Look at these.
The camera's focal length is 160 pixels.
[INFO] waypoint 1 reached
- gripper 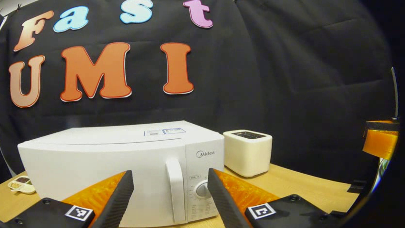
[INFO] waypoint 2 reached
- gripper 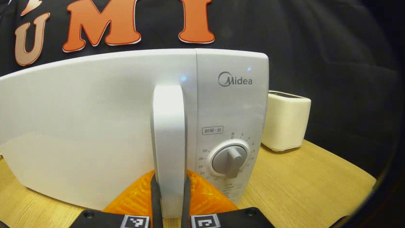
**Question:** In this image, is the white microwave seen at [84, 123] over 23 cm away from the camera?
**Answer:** no

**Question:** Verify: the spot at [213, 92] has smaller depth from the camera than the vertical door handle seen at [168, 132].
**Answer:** no

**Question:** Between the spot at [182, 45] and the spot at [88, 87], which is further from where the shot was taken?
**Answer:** the spot at [182, 45]

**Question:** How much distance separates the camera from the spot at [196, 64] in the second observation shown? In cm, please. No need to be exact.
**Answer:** about 12 cm

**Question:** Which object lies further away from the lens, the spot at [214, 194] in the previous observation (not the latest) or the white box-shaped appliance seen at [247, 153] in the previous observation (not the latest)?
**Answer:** the white box-shaped appliance seen at [247, 153] in the previous observation (not the latest)

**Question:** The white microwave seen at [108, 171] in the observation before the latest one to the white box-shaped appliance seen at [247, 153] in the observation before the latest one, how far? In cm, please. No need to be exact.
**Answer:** about 42 cm

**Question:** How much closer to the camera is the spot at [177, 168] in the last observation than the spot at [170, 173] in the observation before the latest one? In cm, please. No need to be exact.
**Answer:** 11 cm

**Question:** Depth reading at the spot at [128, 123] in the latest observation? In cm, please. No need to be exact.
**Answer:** about 12 cm

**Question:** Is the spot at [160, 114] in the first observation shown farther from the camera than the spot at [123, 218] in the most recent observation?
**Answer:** yes

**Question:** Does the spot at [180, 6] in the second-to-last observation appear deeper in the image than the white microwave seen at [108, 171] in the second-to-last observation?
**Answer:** yes

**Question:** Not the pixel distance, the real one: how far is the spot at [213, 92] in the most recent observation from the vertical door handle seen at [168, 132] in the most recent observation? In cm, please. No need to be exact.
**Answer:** about 6 cm

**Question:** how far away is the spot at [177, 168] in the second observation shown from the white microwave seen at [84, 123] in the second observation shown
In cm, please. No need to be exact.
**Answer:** about 9 cm

